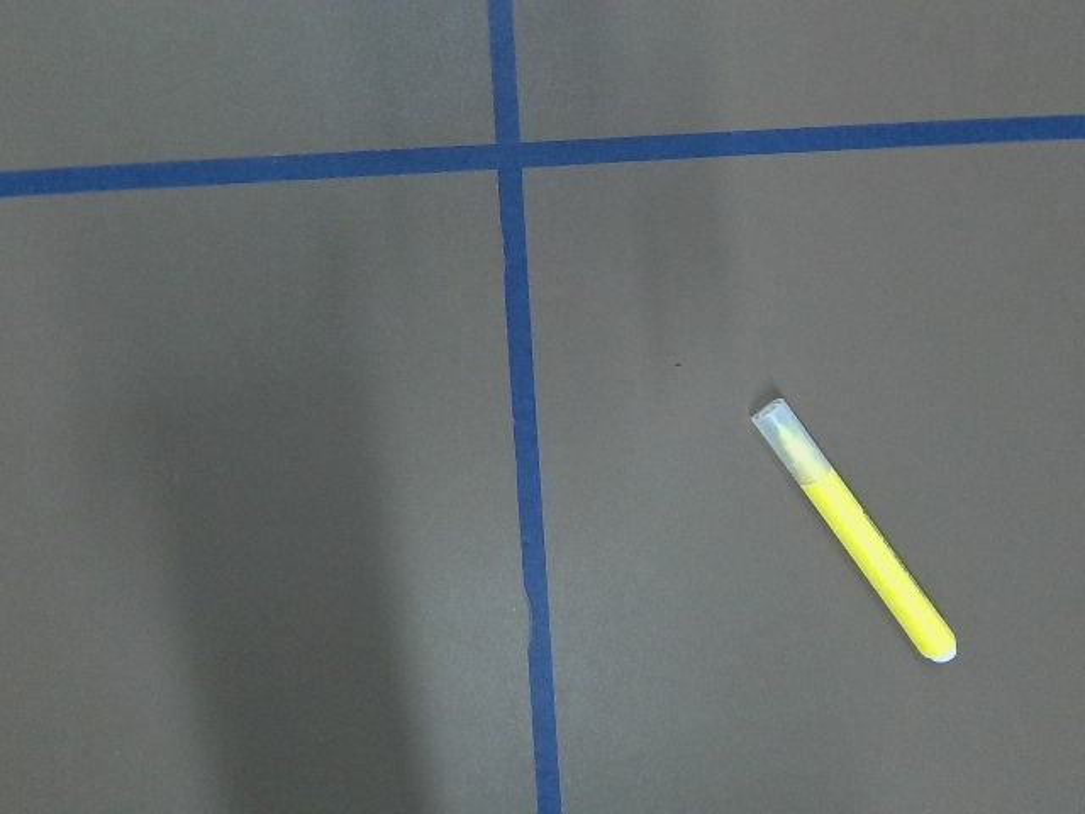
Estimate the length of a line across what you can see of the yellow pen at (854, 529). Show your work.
Actual size ≈ 14.0 cm
Opposite edges: (763, 405), (949, 660)
Apparent size = sqrt((949 - 763)^2 + (660 - 405)^2) = 316 px
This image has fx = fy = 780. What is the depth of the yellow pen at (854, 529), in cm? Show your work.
Distance = focal length * actual size / apparent size = 780 * 14.0 / 316 = 34.6 cm
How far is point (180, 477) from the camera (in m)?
0.32
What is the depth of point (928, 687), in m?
0.35
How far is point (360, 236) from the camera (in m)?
0.32
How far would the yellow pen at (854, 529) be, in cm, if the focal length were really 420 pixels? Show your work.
Distance = focal length * actual size / apparent size = 420 * 14.0 / 316 = 18.6 cm
